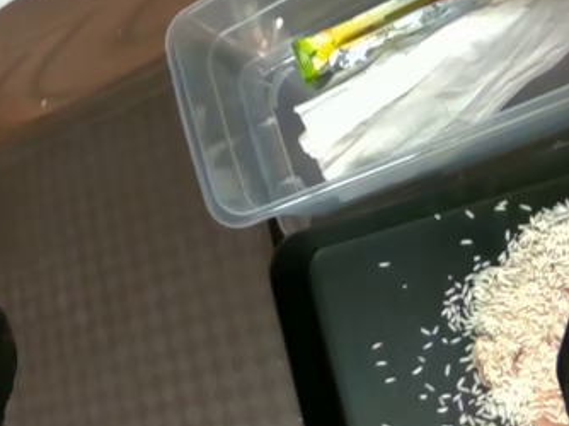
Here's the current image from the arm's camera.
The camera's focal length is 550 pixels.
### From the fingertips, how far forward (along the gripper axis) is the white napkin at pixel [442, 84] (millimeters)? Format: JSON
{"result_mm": 257}

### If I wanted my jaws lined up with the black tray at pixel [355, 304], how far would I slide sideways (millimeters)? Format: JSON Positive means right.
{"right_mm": 47}

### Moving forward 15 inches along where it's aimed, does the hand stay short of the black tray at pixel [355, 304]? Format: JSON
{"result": false}

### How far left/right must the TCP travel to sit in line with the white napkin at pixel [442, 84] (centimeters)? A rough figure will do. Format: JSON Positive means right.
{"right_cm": 10}

